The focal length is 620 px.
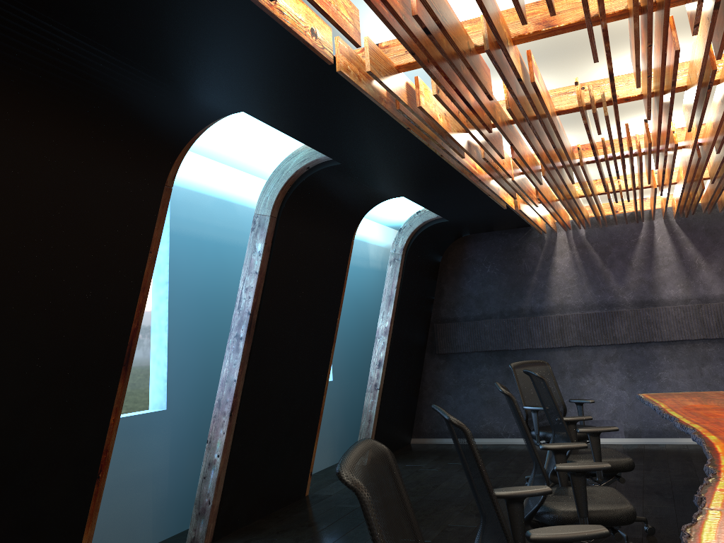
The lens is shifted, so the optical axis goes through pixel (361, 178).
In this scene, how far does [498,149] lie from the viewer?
4886mm

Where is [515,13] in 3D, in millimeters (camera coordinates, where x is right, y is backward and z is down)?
(854, -3444, -915)

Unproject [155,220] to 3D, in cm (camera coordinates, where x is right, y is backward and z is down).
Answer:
(-139, -417, 28)

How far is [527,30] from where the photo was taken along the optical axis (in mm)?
3395

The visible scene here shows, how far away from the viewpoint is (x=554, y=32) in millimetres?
3390

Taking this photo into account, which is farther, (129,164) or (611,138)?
(611,138)

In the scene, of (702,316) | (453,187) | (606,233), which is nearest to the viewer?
(453,187)

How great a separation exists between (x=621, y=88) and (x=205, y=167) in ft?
13.8

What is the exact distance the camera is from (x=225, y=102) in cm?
392

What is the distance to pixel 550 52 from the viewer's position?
4.72 m

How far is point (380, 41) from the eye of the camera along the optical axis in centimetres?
437

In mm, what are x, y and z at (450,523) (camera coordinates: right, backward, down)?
(749, -5233, 2912)

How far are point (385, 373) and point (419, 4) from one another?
6.39 metres

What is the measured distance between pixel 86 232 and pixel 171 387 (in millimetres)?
2544

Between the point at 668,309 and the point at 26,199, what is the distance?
7987 mm

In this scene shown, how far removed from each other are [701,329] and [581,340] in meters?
1.52

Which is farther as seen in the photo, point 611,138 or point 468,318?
point 468,318

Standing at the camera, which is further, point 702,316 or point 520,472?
point 702,316

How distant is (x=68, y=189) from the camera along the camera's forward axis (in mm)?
3538

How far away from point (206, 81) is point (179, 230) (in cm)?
287

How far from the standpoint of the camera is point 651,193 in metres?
7.52

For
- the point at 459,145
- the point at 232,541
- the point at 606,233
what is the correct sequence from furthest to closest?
the point at 606,233
the point at 232,541
the point at 459,145

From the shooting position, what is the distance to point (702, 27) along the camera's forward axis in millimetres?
3267
